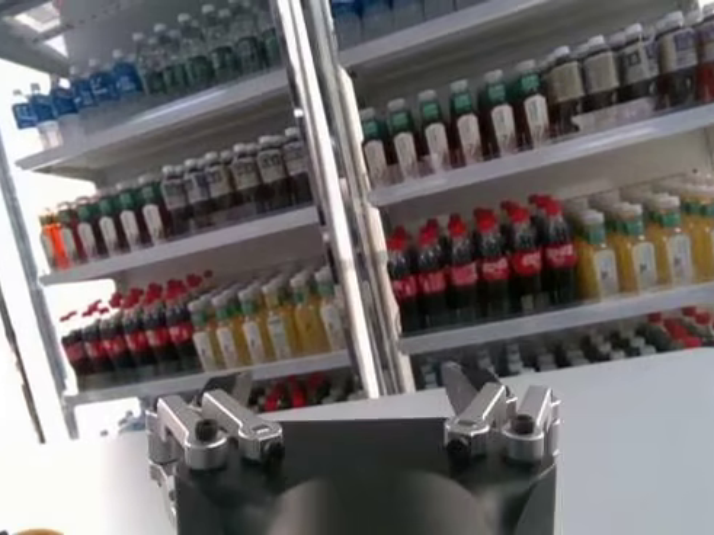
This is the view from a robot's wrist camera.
Query: Tell me how far into the scene pixel (463, 28) sits, measured from the camera. Report lengths in cm.
Result: Looks like 109.0cm.
Query: What's the z-distance of pixel (486, 28) from the camera? Report lengths in cm.
Result: 114.3cm or so.
Query: How far back from the lens is pixel (711, 442)? Report lengths in cm.
Result: It's 39.9cm away.
Query: Please verify whether the lens is less than 94cm from pixel (612, 371).
Result: yes
Query: From the camera, how far is pixel (0, 306)? Report lengths in cm.
Result: About 126.6cm from the camera.
